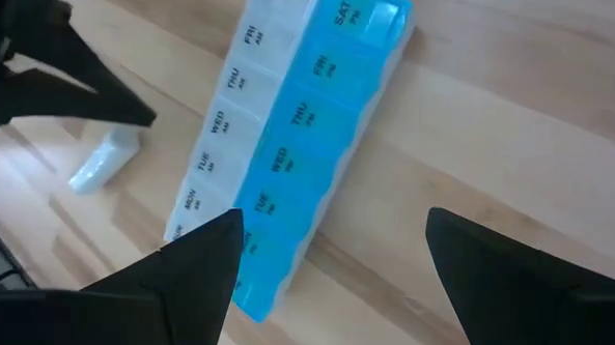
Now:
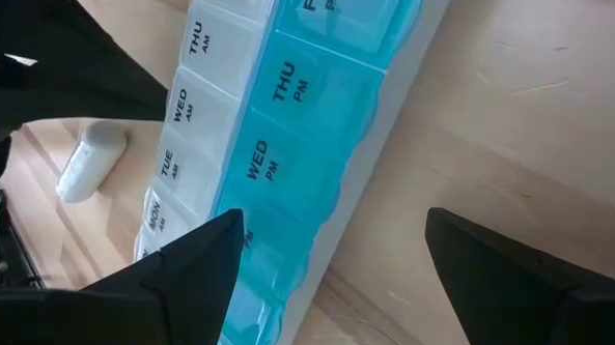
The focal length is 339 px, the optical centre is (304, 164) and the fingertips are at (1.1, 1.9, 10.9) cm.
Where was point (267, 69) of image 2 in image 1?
[287, 105]
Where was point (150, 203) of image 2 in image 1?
[186, 190]
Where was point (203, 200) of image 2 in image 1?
[233, 188]
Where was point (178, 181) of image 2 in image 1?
[214, 173]
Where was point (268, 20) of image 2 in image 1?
[287, 73]
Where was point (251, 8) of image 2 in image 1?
[275, 65]
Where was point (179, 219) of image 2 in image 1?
[214, 201]
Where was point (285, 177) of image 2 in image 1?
[298, 171]
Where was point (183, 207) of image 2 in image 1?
[217, 192]
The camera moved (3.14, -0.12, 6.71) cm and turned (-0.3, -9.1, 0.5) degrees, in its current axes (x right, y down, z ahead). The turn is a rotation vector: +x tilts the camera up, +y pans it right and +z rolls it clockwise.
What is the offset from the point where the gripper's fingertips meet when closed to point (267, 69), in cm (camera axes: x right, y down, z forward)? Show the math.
Match in image 1: (287, 105)
Lens distortion: small
Without the rotation = (287, 105) rotated by (0.3, 9.1, -0.5) degrees = (340, 103)
Shift in x = 340 - 267 = 73 px
Pixels from centre = 340 - 304 = 36 px
Depth = (focal length * move right - pixels from centre * move ahead) / shift = (339 * 3.14 - 36 * 6.71) / 73 = (1064.46 - 241.56) / 73 = 822.9 / 73 = 11.3 cm
Right of the camera = (x - centre x) * depth / focal length = (267 - 304) * 11.3 / 339 = -1.2 cm
Down from the camera = (y - centre y) * depth / focal length = (69 - 164) * 11.3 / 339 = -3.2 cm
Offset = (right, down, depth) - fingertips = (-1.2, -3.2, 11.3) - (1.1, 1.9, 10.9) = (-2.3, -5.1, 0.4) cm
Would the fingertips close on that exact spot? no
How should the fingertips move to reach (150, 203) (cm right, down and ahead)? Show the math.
Match in image 1: (186, 190)
Lens distortion: small
Without the rotation = (186, 190) rotated by (0.3, 9.1, -0.5) degrees = (244, 188)
Shift in x = 244 - 150 = 94 px
Pixels from centre = 244 - 304 = -60 px
Depth = (focal length * move right - pixels from centre * move ahead) / shift = (339 * 3.14 - (-60) * 6.71) / 94 = (1064.46 - (-402.6)) / 94 = 1467.06 / 94 = 15.6 cm
Right of the camera = (x - centre x) * depth / focal length = (150 - 304) * 15.6 / 339 = -7.1 cm
Down from the camera = (y - centre y) * depth / focal length = (203 - 164) * 15.6 / 339 = 1.8 cm
Offset = (right, down, depth) - fingertips = (-7.1, 1.8, 15.6) - (1.1, 1.9, 10.9) = (-8.2, -0.1, 4.7) cm
Would the fingertips close on that exact spot? no
